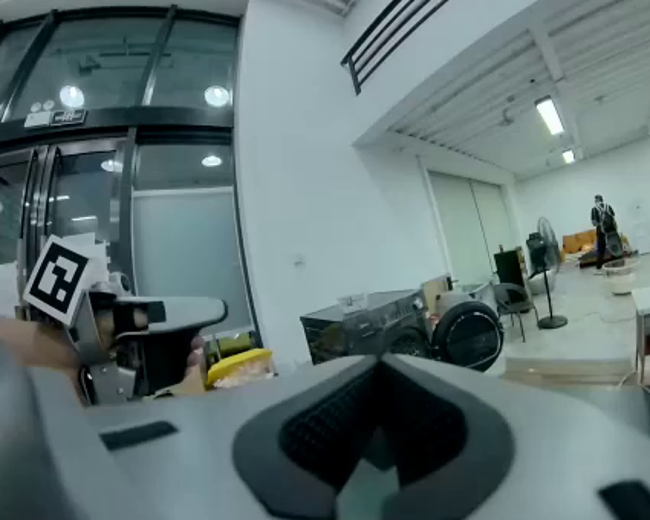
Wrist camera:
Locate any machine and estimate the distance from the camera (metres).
(x=381, y=325), 1.06 m

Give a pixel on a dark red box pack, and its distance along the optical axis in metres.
I don't see any dark red box pack in this image.

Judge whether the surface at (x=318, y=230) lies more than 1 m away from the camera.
Yes.

